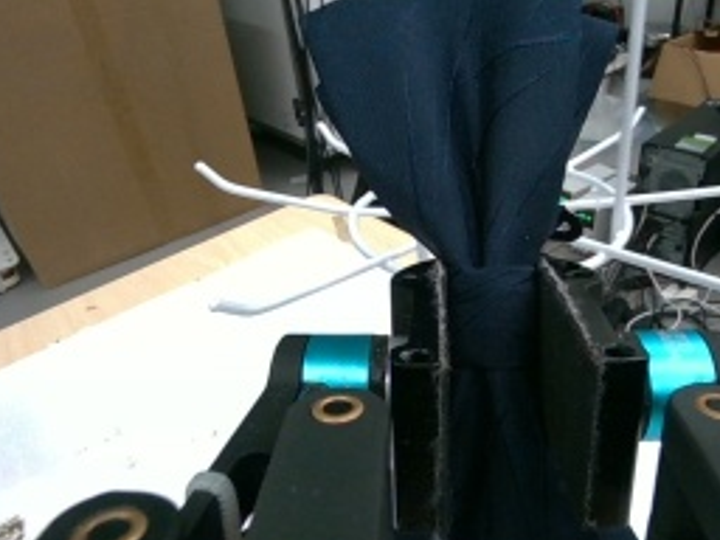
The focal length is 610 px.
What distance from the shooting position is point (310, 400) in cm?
7.1

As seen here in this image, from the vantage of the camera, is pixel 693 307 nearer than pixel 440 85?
No

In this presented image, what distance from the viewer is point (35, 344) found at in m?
0.57

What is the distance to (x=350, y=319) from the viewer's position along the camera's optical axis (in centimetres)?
51.5

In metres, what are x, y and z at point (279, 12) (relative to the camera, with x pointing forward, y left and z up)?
(2.134, 0.264, 0.871)

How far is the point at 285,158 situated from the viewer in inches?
98.94

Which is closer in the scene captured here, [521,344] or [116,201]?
[521,344]

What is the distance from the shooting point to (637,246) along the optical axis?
157.4 centimetres

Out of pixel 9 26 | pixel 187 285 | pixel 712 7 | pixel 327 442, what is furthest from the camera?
pixel 712 7

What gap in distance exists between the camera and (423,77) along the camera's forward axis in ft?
0.33

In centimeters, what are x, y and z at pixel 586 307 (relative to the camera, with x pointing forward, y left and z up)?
(8.6, -3.3, -0.6)

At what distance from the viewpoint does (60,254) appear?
1.93m

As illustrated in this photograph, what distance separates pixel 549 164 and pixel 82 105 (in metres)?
1.93

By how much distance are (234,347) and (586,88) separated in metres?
0.43

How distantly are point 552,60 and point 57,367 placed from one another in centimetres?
51.2

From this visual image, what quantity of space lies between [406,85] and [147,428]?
1.312ft

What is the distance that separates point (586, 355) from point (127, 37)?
1960 mm

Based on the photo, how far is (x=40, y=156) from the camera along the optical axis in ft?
5.89

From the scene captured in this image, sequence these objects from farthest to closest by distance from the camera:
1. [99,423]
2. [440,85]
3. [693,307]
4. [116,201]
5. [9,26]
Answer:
[116,201], [9,26], [693,307], [99,423], [440,85]

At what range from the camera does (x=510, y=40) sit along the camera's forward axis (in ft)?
0.33

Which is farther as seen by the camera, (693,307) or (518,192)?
(693,307)

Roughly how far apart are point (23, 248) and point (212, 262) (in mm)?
1470

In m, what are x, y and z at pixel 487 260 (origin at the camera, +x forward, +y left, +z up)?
(0.108, -0.023, 0.002)
